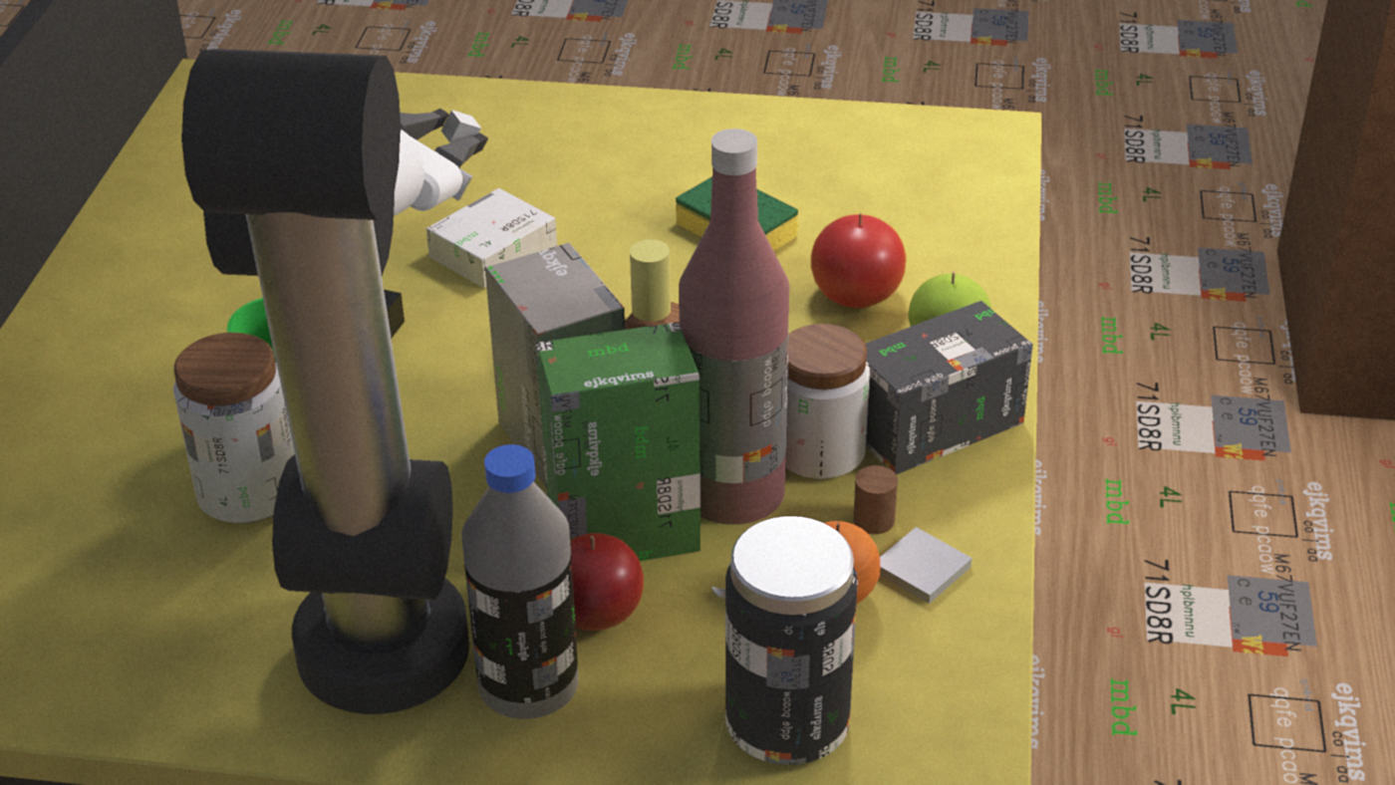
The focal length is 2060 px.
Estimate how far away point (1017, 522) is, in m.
1.490
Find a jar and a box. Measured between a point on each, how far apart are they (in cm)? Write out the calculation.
Jar: pixel (232, 424), depth ~ 143.3 cm
Box: pixel (945, 386), depth ~ 150.4 cm
Offset in the image plane ~ 50.6 cm
Depth offset = 150.4 - 143.3 = 7.1 cm
Distance = sqrt(offset in the image plane**2 + depth offset**2) = sqrt(50.6**2 + 7.1**2) = 51.1 cm
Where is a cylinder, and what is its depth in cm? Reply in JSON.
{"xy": [650, 280], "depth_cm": 149.5}
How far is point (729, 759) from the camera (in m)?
1.316
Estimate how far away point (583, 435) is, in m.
1.378
